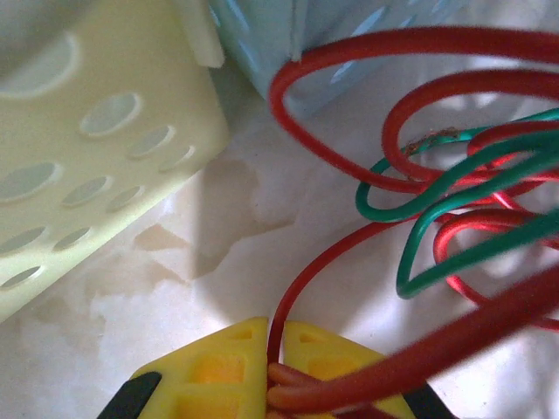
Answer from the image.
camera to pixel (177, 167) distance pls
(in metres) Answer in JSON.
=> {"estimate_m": 0.082}
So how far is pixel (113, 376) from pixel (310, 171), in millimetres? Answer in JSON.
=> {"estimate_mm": 81}
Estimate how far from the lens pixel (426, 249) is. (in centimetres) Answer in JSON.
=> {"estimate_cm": 9.6}
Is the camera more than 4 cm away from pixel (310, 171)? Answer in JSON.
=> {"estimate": true}
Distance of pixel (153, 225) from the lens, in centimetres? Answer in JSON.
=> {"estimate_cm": 10.0}
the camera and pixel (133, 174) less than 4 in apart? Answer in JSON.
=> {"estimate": true}
